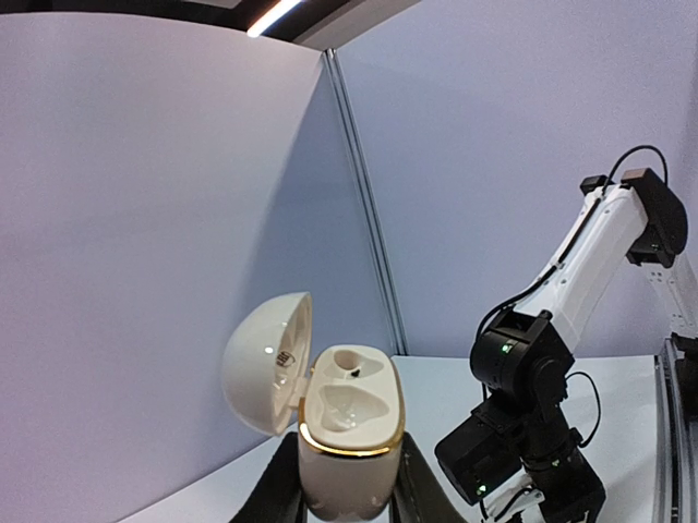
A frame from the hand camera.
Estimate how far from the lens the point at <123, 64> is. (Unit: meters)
0.561
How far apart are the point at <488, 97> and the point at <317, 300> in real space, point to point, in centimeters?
63.1
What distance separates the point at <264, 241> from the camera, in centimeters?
78.6
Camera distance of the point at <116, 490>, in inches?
18.3
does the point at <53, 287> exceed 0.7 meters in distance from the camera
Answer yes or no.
no
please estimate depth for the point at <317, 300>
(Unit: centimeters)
88.3
